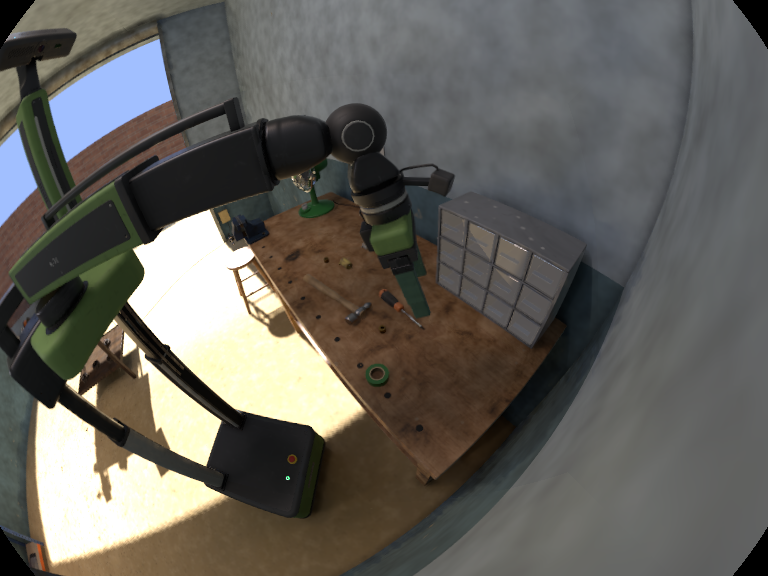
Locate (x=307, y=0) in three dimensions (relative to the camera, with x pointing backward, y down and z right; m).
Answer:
(-0.802, -1.490, -0.397)

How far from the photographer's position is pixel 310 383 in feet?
5.39

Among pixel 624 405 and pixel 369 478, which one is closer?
pixel 624 405

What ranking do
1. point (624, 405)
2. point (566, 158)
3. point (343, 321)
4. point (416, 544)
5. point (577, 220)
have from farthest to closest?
point (343, 321)
point (577, 220)
point (566, 158)
point (416, 544)
point (624, 405)

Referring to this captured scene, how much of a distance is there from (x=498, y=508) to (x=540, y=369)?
2.864 ft

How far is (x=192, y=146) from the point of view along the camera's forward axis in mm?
232

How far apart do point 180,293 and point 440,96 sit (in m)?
3.10

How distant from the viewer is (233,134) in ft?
0.70

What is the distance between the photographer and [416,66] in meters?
0.71

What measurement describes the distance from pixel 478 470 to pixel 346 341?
98.6cm

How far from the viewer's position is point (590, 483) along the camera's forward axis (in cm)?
11.0

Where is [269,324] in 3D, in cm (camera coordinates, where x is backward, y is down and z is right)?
(-204.5, 29.3, -91.9)

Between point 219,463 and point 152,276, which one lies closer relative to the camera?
point 219,463

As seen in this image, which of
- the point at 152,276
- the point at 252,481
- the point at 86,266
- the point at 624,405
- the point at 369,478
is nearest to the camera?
the point at 624,405

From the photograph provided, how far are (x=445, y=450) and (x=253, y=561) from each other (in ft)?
4.53

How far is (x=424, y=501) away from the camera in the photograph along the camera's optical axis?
1070 mm

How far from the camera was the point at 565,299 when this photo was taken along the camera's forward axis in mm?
739

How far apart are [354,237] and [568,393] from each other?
1.02 metres

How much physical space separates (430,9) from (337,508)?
210.2cm

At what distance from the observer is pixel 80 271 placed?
229 mm

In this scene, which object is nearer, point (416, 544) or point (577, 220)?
point (416, 544)

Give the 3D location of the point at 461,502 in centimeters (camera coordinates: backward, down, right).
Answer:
(-57.3, 59.7, 21.6)

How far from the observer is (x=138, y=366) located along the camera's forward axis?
1750 mm
